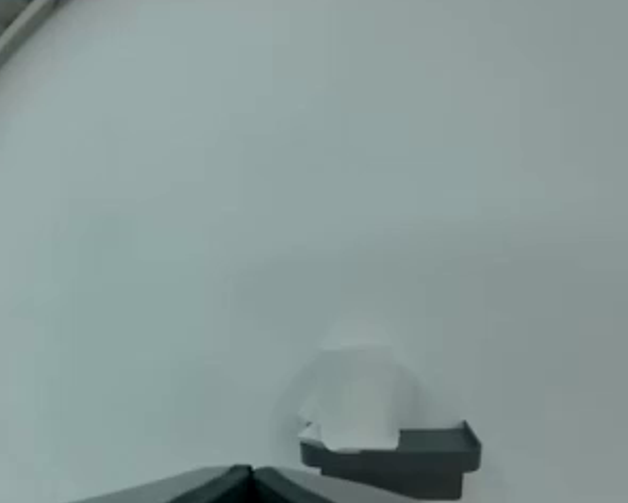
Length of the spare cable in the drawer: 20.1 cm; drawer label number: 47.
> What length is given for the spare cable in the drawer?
The spare cable's length is given as 20.1 cm.
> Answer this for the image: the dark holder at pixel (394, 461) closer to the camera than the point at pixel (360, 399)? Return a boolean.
True
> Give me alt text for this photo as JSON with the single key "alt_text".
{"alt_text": "A dark grey piece with a white object on it, against a pale, mostly empty surface, seen from a robot's gripper camera."}
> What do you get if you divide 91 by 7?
Dividing 91 by 7 gives 13.
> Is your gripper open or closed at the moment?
It looks closed.
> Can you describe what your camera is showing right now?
I see a plain, pale grey-white surface filling most of the view. Near the bottom there is a dark grey holder-like piece with something white and crumpled-looking resting on or against it. The tips of my gripper show at the bottom edge.
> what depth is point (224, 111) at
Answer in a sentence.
The camera's distance to point (224, 111) comes out to 20.3 inches.
